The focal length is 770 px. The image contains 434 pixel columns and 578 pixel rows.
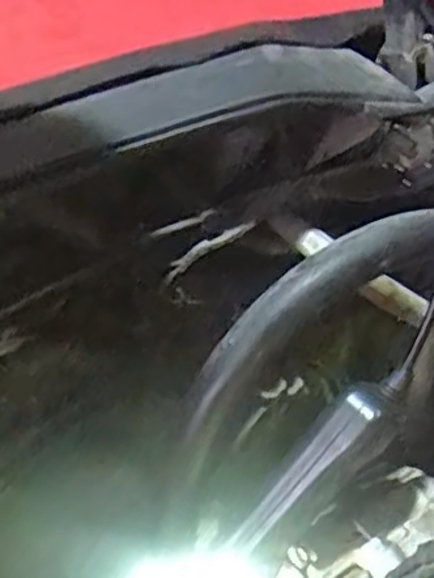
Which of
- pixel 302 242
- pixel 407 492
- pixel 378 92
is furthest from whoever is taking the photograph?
pixel 407 492

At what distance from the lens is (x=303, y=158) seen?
1.203 feet

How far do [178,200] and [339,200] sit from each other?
0.084 m

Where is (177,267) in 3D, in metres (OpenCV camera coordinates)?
(-0.018, -0.010, 0.366)

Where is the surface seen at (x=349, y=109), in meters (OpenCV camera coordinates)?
(0.060, -0.081, 0.347)

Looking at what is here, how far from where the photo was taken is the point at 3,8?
478mm

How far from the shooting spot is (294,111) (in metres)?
0.345

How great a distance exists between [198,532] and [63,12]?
0.326 metres

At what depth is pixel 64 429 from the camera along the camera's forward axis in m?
0.429

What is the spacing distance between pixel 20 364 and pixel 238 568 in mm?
182

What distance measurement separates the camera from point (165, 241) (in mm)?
360

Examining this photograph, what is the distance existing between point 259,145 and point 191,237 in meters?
0.053

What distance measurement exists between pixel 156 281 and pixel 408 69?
0.537 ft

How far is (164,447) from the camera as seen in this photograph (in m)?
0.474

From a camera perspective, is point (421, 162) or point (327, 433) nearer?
point (327, 433)

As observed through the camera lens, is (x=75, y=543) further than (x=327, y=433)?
Yes

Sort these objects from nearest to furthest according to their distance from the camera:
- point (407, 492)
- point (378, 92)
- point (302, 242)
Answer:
point (378, 92) → point (302, 242) → point (407, 492)

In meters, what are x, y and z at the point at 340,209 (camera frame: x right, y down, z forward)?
(0.064, -0.041, 0.394)

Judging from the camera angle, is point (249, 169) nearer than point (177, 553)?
Yes

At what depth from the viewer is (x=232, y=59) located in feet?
1.201

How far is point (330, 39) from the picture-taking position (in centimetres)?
39.4

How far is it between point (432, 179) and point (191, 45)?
0.152 m

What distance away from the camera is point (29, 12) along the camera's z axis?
0.478 meters
